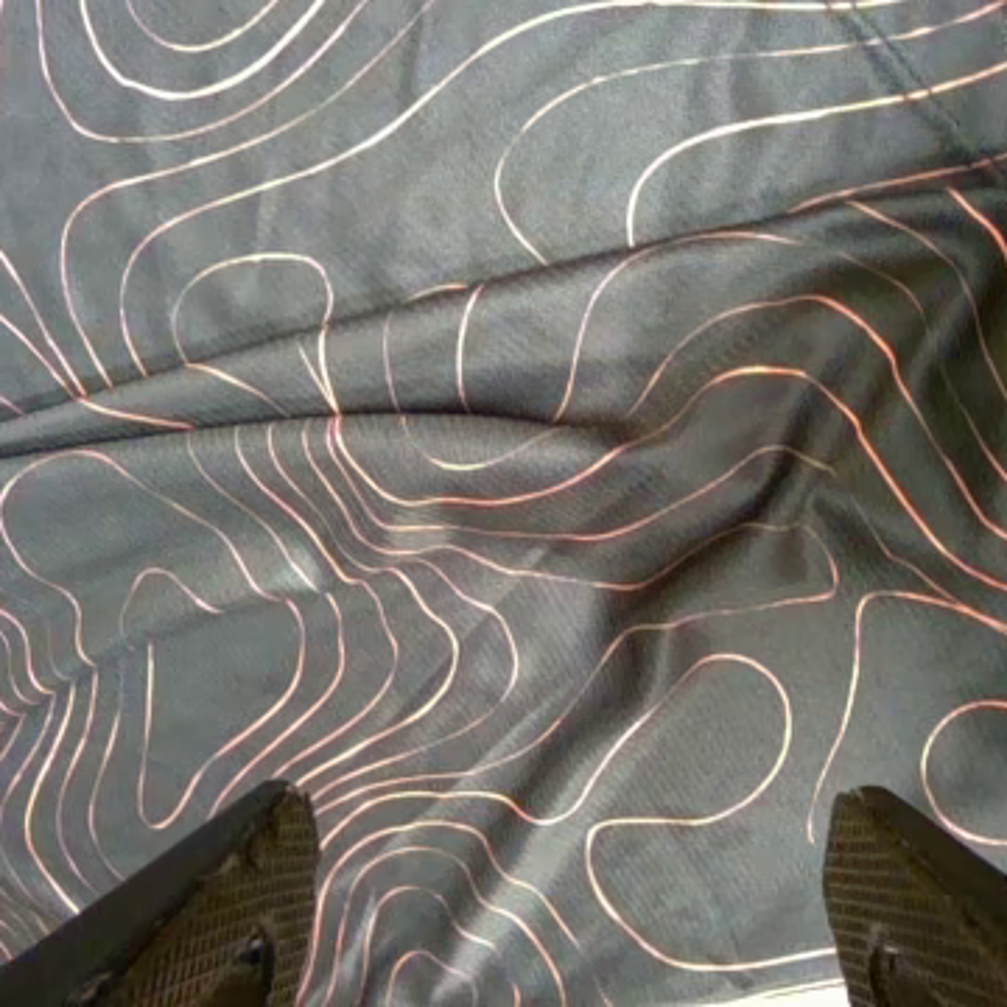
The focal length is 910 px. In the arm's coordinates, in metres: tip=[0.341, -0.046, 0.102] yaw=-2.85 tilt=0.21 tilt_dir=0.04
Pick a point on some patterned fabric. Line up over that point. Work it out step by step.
Patterned fabric: at (591, 423)
Where the gripper would land: (675, 478)
Error right in the picture ≈ -0.019 m
Error up in the picture ≈ 0.011 m
Picture right, in the arm's axes = (cos(yaw), sin(yaw)) = (cos(-2.85), sin(-2.85)) = (-0.958, -0.287)
Picture up, in the arm's axes = (-sin(yaw), cos(yaw)) = (0.287, -0.958)
Move = error right · picture right + error up · picture up = -0.019 · (-0.958, -0.287) + 0.011 · (0.287, -0.958) = (0.021, -0.005) m
New position = tip + move = (0.341, -0.046) + (0.021, -0.005) = (0.362, -0.051) m
Length of the move = √(0.021² + (-0.005)²) = 0.022 m
Lined up before the move (within 0.02 m)? 0.022 ≥ 0.02, so no
